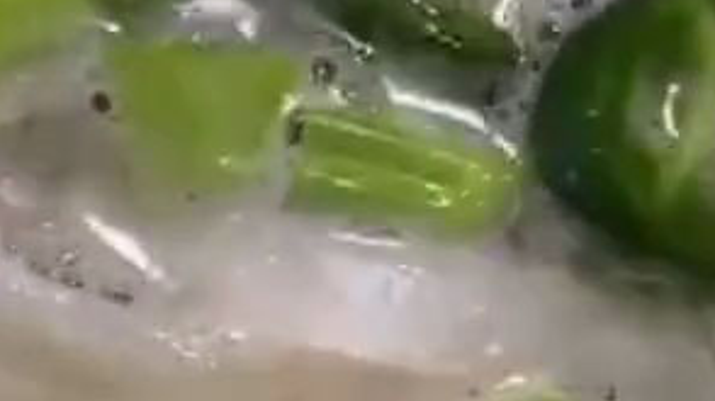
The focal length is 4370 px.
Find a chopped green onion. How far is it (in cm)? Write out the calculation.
Position in the image: (397, 173)
Opposite edges: (290, 151), (516, 195)
Size in pixels = √((516 - 290)² + (195 - 151)²) = 230 px
Actual size ≈ 1.9 cm
Depth = focal length × actual size / size in pixels = 4370 × 1.9 / 230 = 36.1 cm
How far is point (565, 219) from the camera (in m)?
0.362
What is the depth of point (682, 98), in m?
0.357
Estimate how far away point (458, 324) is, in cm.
35.9
